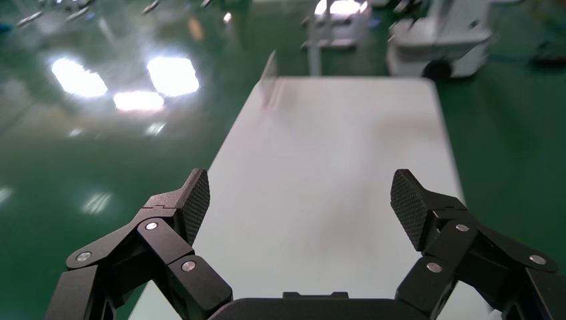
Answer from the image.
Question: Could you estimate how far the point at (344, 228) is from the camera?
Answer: about 58.0 centimeters

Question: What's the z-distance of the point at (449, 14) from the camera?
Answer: about 159.8 centimeters

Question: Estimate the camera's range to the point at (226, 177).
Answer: about 67.6 centimeters

